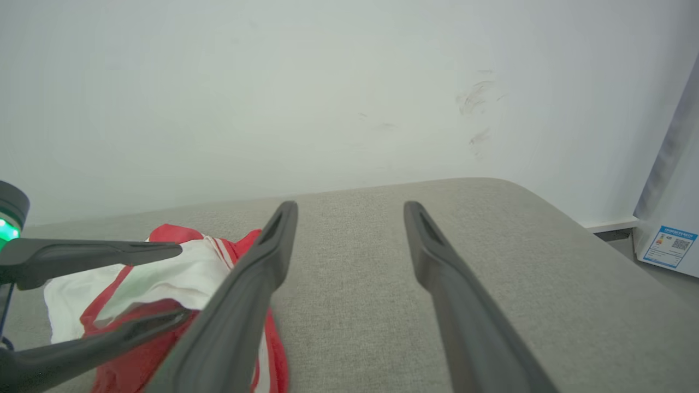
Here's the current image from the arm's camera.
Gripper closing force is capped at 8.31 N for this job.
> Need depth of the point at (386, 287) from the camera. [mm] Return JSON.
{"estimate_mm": 258}
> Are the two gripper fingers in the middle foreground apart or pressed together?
They are open, with a gap between them.
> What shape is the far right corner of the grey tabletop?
Rounded
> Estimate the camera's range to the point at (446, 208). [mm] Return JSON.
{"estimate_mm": 382}
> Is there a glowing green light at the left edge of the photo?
Yes, there is.
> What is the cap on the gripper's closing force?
8.31 N
